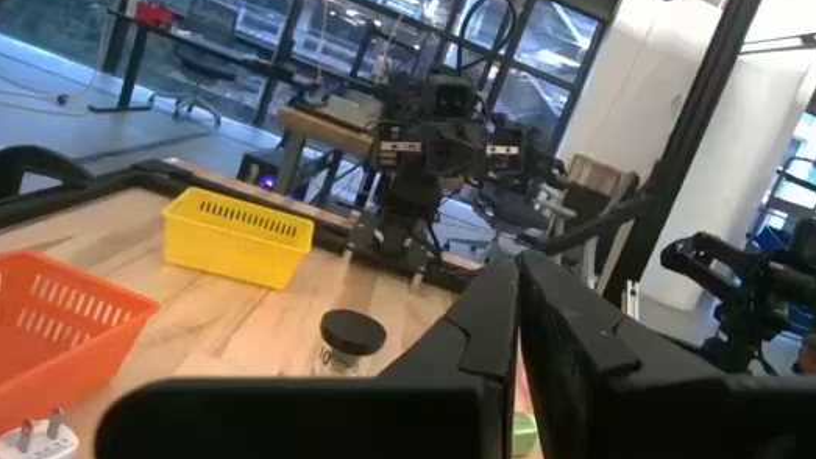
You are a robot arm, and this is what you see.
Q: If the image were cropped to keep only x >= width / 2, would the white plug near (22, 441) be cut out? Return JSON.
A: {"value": "yes"}
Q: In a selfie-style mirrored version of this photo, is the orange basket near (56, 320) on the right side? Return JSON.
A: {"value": "yes"}
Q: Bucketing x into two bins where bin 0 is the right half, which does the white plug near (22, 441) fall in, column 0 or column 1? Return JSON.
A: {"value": "column 1"}
